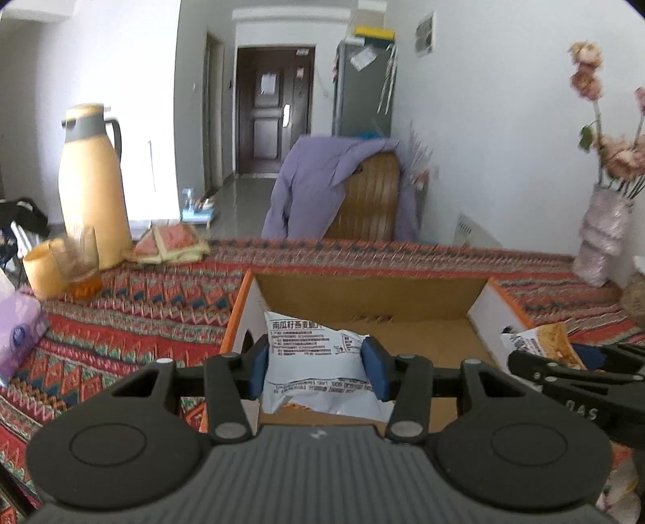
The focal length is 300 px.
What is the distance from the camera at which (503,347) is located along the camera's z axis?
31.8cm

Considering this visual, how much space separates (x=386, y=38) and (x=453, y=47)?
55.63 inches

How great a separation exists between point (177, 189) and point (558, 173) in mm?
2731

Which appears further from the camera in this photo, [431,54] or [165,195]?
[165,195]

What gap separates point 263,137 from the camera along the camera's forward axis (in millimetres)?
4238

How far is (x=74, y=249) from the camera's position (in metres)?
0.338

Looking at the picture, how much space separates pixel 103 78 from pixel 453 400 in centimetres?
323.2

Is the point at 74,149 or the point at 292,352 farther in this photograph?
the point at 74,149

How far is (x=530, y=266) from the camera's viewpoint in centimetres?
57.5

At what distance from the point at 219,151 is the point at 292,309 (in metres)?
3.764

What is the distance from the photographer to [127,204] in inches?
95.31

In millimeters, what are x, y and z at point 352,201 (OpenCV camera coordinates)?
(123, -256, 1126)

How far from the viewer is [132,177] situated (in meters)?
2.311

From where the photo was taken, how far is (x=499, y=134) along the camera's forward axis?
1.064 m

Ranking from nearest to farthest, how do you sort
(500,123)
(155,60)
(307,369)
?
1. (307,369)
2. (500,123)
3. (155,60)

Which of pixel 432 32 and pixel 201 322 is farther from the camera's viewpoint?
pixel 432 32

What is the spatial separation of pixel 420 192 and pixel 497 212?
0.860 meters

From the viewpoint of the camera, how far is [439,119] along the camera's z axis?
1659 millimetres

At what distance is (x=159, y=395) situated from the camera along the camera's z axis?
0.226 feet

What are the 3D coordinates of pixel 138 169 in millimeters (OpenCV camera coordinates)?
(-1650, -908, 2287)

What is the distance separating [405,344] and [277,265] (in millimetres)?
261

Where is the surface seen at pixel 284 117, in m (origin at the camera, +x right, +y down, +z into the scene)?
(-0.528, -2.283, 4.123)

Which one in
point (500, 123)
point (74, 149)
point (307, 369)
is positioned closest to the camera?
point (307, 369)
